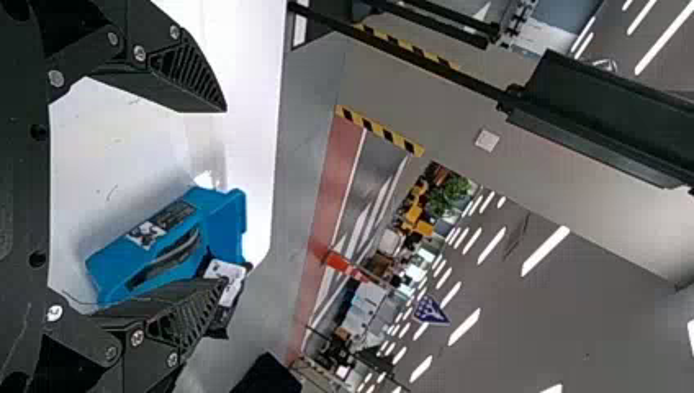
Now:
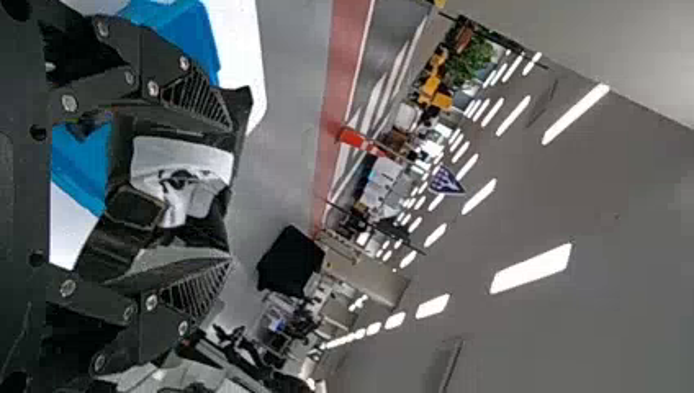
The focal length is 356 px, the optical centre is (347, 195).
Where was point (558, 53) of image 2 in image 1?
[522, 198]
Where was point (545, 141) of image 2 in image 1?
[524, 272]
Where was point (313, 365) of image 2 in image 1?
out of view
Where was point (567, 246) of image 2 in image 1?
[558, 387]
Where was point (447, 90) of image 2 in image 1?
[428, 219]
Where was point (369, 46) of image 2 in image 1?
[357, 176]
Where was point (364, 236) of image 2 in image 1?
[344, 367]
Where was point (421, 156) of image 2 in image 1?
[405, 280]
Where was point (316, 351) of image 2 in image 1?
out of view
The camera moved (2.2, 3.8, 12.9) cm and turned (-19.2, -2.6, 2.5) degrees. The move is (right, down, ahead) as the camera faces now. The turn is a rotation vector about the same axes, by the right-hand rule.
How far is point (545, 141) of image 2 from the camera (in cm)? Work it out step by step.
Same point in image 1: (524, 272)
Lens distortion: small
Without the rotation = (524, 272) rotated by (19.2, 2.6, -2.5) degrees = (543, 143)
Disparity in x = 543 − 545 = -2 px, too small to triangulate
Depth by eye ≈ 471.6 cm
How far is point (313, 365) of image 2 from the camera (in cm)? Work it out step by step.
Same point in image 1: out of view, so can't triangulate
Depth by eye ≈ 835.7 cm
